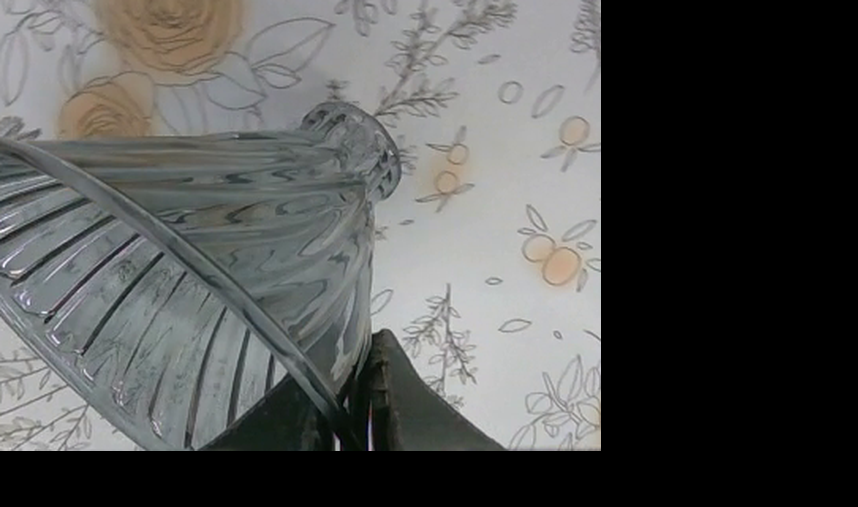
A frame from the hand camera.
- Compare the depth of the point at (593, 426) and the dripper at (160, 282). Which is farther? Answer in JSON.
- {"estimate": "point at (593, 426)"}
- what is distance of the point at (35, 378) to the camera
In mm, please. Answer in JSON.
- {"estimate_mm": 214}
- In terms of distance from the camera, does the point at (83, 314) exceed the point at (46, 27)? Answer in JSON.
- {"estimate": false}
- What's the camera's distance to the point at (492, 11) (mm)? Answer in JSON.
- {"estimate_mm": 172}
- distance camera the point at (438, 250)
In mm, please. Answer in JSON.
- {"estimate_mm": 191}
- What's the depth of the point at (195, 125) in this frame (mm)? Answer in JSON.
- {"estimate_mm": 187}
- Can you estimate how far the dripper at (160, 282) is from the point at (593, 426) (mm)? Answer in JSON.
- {"estimate_mm": 154}
